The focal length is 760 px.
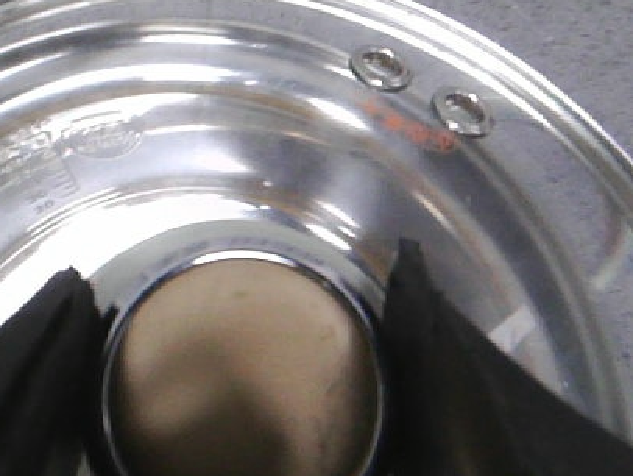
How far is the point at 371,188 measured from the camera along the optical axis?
7.31 inches

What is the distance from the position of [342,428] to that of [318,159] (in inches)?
3.51

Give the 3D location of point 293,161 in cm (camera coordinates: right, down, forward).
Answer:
(-0.5, -1.9, 18.6)

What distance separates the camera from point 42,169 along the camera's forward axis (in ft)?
0.572

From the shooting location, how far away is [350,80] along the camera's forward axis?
0.178m

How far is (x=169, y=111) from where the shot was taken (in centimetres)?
17.9

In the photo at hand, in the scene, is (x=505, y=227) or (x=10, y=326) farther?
(x=505, y=227)

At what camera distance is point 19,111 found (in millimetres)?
168

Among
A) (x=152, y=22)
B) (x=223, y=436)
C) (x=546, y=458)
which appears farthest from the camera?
(x=152, y=22)

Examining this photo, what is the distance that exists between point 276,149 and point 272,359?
0.085m

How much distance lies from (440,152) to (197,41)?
0.205ft

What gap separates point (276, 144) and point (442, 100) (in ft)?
0.132

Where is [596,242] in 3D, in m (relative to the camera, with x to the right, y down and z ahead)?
(0.064, 0.001, 0.184)

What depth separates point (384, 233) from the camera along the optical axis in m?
0.188

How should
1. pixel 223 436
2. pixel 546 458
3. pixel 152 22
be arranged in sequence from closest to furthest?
pixel 546 458 → pixel 223 436 → pixel 152 22

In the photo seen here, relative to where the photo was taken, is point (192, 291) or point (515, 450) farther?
point (192, 291)

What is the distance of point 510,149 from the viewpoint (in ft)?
0.587

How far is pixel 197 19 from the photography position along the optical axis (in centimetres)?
17.3

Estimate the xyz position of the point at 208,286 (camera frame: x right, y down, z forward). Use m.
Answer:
(-0.016, 0.007, 0.112)

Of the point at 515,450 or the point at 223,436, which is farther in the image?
the point at 223,436

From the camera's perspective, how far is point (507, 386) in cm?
9.0

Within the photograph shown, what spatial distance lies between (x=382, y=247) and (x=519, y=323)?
0.035 m

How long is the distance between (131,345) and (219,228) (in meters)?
0.082
